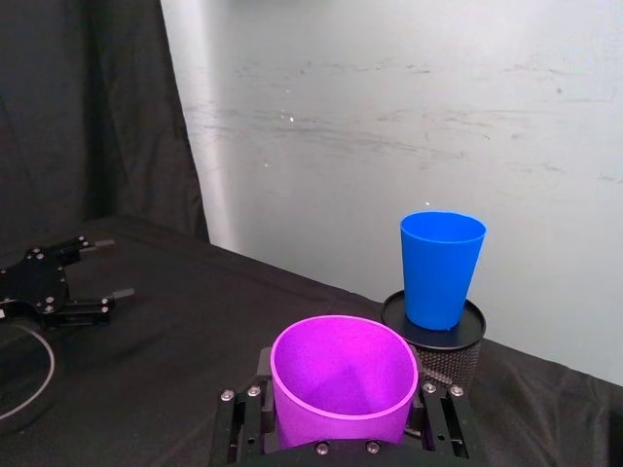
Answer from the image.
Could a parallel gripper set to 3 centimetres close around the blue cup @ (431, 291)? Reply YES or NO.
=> NO
